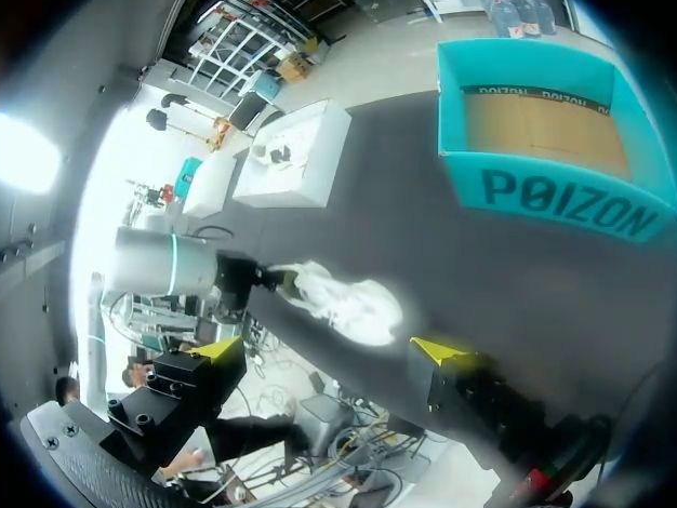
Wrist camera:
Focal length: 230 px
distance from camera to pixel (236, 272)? Close to 37.0 centimetres.
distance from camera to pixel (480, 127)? Close to 33.6 centimetres.
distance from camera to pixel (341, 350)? Close to 44.8 centimetres.
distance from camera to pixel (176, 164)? Close to 320.1 centimetres.
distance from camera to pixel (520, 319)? Close to 25.6 centimetres.
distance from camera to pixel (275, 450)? Close to 129.5 centimetres.
